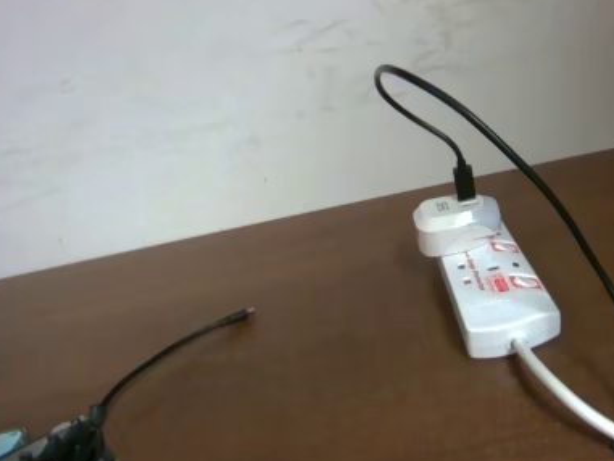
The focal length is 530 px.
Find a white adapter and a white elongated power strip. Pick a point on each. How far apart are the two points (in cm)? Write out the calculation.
White adapter: pixel (455, 224), depth ≈ 41.7 cm
White elongated power strip: pixel (505, 307), depth ≈ 35.4 cm
Difference in the image plane ≈ 6.4 cm
Depth difference = 41.7 - 35.4 = 6.3 cm
Straight-line distance = √(difference in the image plane² + depth difference²) = √(6.4² + 6.3²) = 9.0 cm
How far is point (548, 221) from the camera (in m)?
0.492
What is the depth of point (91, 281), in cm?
58.6
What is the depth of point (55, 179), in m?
0.593
